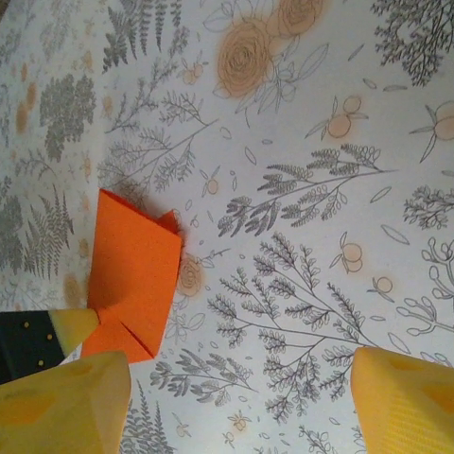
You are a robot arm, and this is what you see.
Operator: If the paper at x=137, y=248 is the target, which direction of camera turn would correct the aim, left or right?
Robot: Left
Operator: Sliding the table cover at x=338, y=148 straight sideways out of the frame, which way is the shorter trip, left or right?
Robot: Right
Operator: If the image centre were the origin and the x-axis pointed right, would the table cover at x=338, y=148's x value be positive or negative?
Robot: Positive
